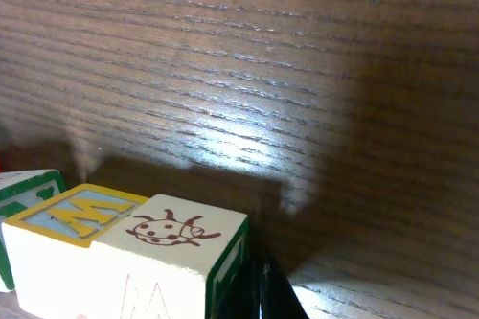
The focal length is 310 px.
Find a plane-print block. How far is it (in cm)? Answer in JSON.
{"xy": [52, 231], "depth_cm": 8.1}
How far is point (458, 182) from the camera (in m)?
0.073
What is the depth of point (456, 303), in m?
0.083
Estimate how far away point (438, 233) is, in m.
0.078
